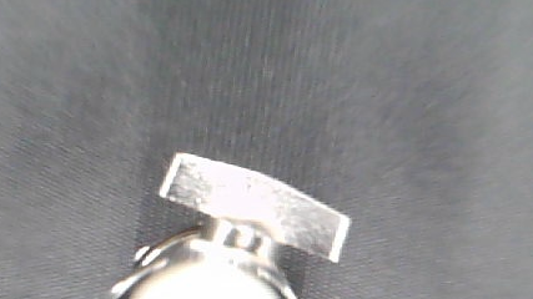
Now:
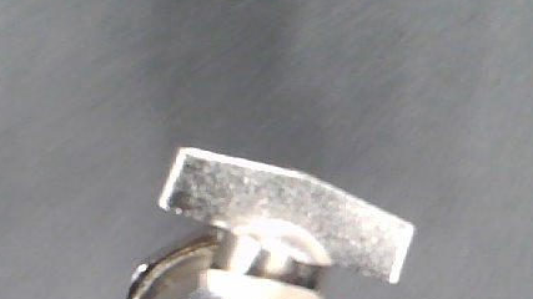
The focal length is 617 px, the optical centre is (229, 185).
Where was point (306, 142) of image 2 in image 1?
hidden
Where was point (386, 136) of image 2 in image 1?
[354, 218]
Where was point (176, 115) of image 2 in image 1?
[120, 204]
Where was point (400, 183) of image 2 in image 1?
[370, 269]
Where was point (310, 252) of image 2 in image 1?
moved
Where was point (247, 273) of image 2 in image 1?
moved
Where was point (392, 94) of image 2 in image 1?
[360, 171]
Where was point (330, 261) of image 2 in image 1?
moved
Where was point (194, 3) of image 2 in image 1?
[135, 79]
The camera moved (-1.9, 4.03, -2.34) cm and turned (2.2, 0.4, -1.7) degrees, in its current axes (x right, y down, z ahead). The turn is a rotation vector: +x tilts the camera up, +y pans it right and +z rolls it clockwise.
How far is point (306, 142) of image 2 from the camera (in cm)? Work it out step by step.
Same point in image 1: hidden, so can't triangulate
Estimated depth ≈ 23.8 cm
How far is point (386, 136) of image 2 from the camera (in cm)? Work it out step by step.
Same point in image 1: (354, 218)
Lens distortion: small
Corrected for the turn = (354, 218) rotated by (-2.2, -0.4, 1.7) degrees = (348, 245)
Disparity in y = 245 - 136 = 109 px
Pixels from centre = 245 - 185 = 60 px
Depth = (focal length · move down - pixels from centre · move ahead) / disparity = (617 · 4.03 - 60 · (-2.34)) / 109 = (2486.51 - (-140.4)) / 109 = 2626.91 / 109 = 24.1 cm
